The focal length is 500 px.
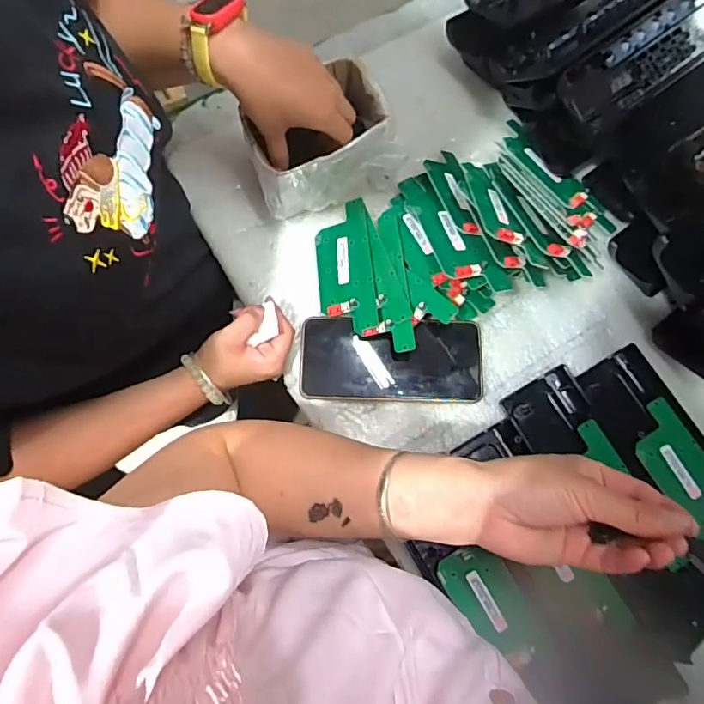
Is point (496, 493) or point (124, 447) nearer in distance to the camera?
point (496, 493)

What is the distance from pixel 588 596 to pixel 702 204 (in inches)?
13.67

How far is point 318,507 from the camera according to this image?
335 millimetres

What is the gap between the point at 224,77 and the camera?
0.386m

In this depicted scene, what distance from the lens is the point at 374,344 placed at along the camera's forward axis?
0.461m

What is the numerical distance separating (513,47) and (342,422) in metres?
0.394

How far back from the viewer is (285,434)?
35.9 cm

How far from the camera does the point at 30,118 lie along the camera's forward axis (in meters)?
0.263

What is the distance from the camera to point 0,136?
0.826ft

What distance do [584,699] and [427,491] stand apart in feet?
0.794

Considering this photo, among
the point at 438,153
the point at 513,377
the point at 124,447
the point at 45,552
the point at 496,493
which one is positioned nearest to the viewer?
the point at 45,552

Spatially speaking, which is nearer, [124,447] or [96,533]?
[96,533]

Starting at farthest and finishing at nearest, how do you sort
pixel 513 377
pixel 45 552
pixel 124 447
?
pixel 513 377 > pixel 124 447 > pixel 45 552

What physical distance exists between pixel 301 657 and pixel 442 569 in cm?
24.6

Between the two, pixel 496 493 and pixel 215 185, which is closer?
pixel 496 493

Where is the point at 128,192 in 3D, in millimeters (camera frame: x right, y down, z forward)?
(-146, -104, 329)

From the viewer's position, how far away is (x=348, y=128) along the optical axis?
44.0 centimetres

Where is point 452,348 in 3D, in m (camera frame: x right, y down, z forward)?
(0.093, -0.004, 0.466)

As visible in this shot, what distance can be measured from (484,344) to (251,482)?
0.847ft

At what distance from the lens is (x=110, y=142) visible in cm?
31.5

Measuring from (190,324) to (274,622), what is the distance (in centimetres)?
30.2

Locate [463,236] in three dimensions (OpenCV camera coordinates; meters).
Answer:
(0.102, -0.106, 0.464)

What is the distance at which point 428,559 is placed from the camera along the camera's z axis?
42.0cm
